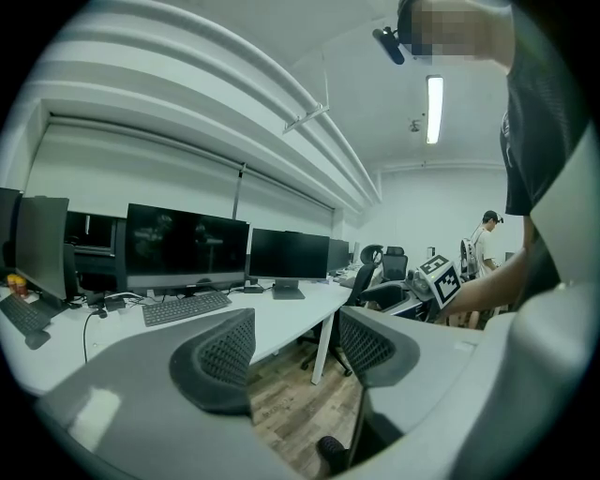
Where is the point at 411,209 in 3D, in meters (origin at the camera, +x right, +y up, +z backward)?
(2.348, 0.628, -2.513)

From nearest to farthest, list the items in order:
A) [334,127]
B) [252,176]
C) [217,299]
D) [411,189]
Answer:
[217,299] < [334,127] < [252,176] < [411,189]

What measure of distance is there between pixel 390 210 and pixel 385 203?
0.599 ft

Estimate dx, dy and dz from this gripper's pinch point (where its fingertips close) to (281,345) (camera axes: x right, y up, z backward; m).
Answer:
(-0.077, -0.349, -0.349)

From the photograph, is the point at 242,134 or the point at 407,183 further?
the point at 407,183

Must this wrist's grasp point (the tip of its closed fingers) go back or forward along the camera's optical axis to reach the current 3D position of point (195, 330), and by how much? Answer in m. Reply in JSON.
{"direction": "back", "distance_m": 0.054}

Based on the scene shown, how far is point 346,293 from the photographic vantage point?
1071 millimetres

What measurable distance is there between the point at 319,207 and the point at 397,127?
76.56 inches

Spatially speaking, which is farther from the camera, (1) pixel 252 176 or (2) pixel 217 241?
(1) pixel 252 176

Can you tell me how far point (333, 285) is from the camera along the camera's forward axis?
4.205 feet

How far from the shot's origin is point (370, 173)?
2.813 metres

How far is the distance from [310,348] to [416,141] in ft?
11.973

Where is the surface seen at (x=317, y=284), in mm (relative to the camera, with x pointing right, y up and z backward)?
(159, -419, -1262)

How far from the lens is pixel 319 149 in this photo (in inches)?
48.80

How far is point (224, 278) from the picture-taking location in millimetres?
733

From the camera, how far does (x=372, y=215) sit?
2.984 metres

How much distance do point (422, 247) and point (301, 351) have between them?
2892 mm

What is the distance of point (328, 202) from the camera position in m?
2.188

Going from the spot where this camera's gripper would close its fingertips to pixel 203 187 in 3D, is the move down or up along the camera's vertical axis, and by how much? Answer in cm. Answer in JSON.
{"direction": "up", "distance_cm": 47.0}

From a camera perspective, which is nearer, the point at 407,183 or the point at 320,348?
the point at 320,348

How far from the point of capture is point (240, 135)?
95.0 cm

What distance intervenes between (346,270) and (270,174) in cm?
162.4

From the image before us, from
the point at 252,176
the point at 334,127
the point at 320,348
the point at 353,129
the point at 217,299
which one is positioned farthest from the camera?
the point at 353,129

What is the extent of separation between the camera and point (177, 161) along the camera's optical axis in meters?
0.779

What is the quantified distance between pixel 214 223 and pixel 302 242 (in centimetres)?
56.1

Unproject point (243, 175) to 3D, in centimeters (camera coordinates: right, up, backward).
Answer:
(-53.4, 59.9, -121.6)

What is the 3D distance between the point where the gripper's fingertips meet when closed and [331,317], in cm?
89.7
